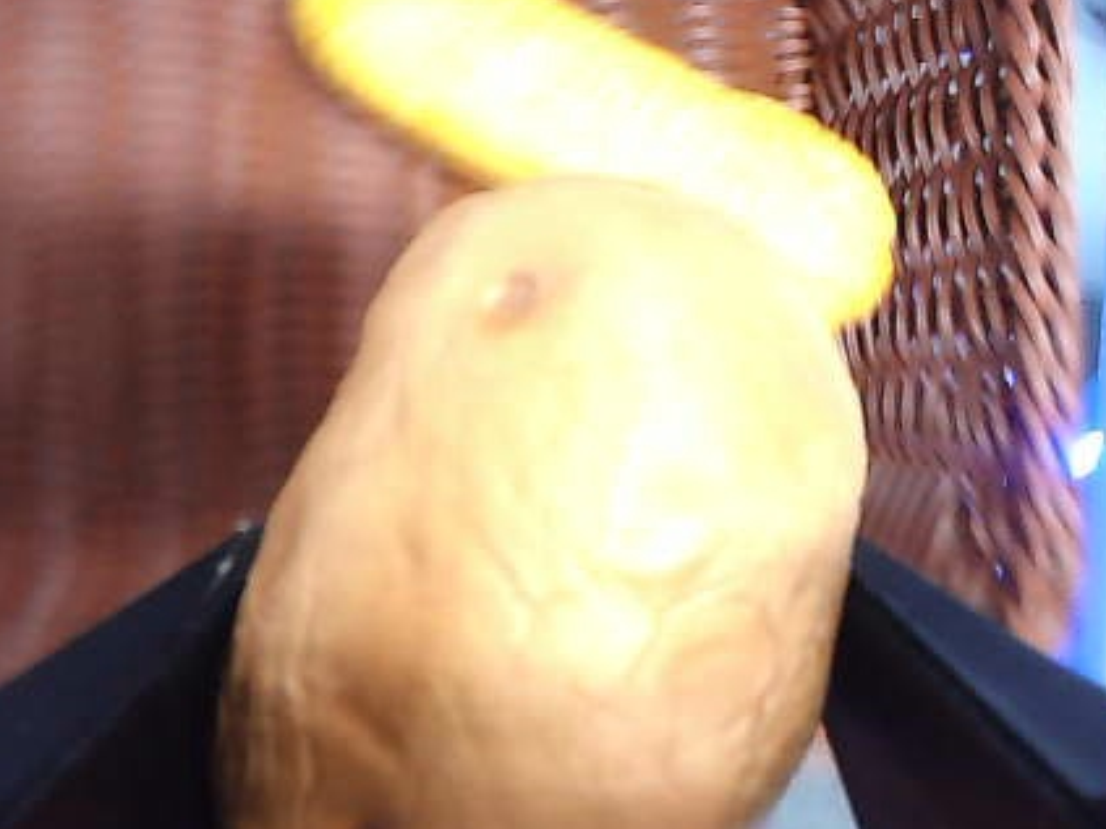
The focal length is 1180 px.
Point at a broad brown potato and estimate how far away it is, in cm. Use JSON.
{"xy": [558, 581], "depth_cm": 8.6}
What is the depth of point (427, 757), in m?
0.087
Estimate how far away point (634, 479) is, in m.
0.088
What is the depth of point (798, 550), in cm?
9.5
